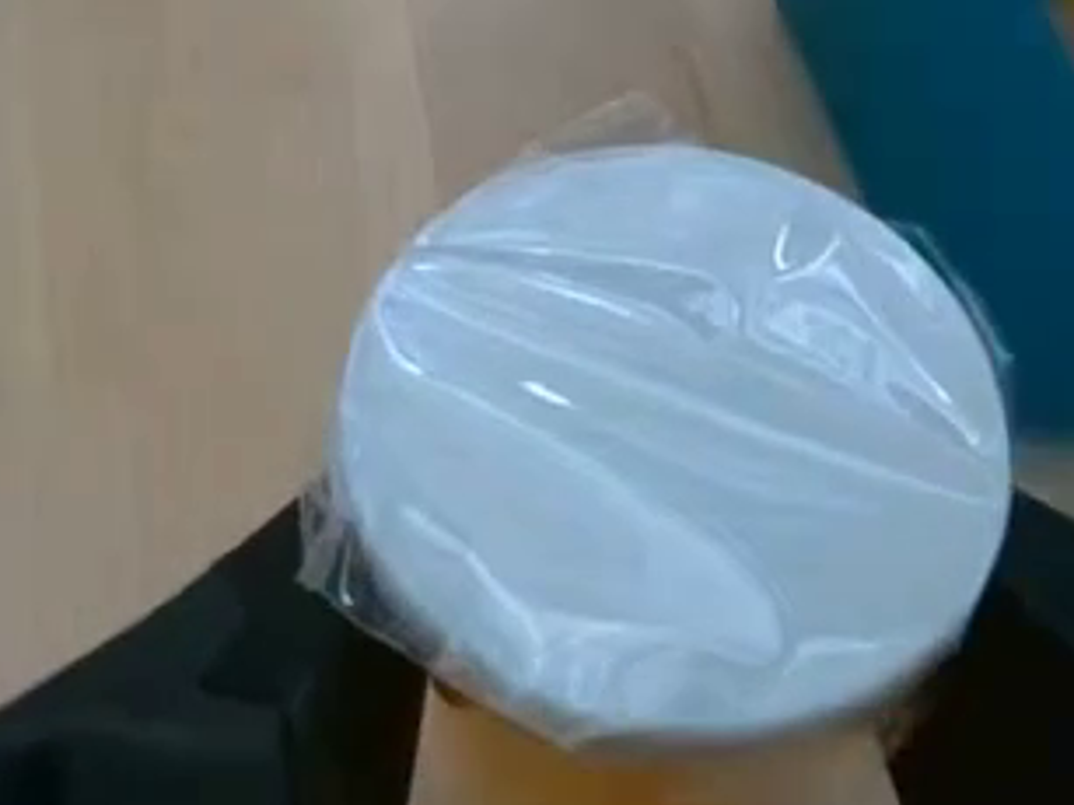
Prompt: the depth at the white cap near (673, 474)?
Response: 7.3 cm

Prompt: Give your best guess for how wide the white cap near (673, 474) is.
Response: 4.4 cm

